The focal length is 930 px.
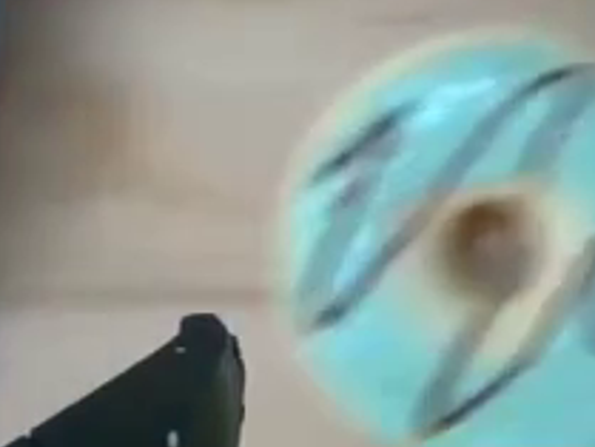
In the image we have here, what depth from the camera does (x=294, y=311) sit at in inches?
6.70

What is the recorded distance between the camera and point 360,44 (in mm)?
197

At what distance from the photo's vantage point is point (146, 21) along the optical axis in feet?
0.70

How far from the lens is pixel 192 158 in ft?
0.69

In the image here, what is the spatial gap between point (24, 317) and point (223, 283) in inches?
1.98

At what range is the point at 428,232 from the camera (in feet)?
0.54

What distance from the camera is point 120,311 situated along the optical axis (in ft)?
0.69

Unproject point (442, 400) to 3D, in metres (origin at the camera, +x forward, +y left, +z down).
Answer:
(0.159, -0.025, 0.030)

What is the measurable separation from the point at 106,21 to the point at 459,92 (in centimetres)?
9.6

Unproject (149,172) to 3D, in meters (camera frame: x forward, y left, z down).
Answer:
(0.212, 0.033, -0.012)

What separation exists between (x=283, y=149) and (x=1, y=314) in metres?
0.08

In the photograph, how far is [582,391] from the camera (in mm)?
151

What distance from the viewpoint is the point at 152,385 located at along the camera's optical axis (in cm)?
8.8

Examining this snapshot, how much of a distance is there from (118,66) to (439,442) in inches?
4.50

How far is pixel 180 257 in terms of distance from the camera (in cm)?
20.8

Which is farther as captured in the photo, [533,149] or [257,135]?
[257,135]

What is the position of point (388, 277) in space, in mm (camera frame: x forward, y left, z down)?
(164, -16, 10)

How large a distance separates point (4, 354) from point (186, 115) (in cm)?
7.0

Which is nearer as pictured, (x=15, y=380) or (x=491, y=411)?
(x=491, y=411)

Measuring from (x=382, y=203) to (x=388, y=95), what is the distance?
0.02 metres
